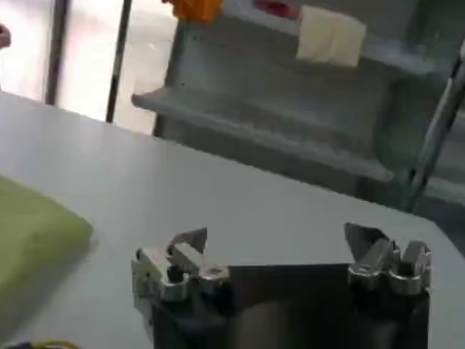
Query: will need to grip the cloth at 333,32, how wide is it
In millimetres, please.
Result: Approximately 193 millimetres.
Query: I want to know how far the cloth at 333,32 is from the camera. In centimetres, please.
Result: It's roughly 106.4 centimetres from the lens.
